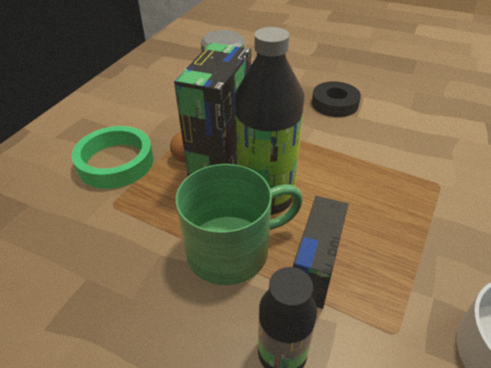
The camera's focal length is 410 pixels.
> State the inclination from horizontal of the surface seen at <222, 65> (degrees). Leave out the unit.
0
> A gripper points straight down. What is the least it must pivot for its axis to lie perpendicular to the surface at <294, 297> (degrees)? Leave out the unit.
0
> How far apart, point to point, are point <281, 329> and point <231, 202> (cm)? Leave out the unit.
17.9
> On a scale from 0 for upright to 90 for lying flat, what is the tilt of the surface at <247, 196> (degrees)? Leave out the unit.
0
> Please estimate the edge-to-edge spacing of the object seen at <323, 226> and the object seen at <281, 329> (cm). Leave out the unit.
2.8
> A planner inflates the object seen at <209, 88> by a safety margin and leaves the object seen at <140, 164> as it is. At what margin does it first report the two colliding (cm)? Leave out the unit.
6.3
